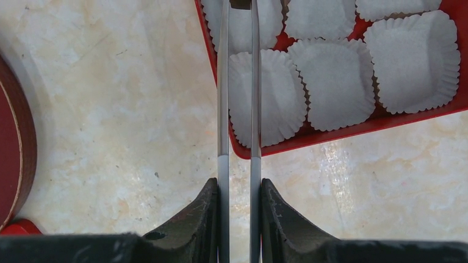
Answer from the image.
(1) is the gripper left of the white paper cup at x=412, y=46?
Options: No | Yes
Solution: Yes
(2) What direction should the gripper shift laterally to get farther from the red board at x=13, y=132?
Options: right | left
Solution: right
(3) In image coordinates, must the white paper cup move up or down to reach the red board at x=13, y=132?
Options: down | up
Solution: down
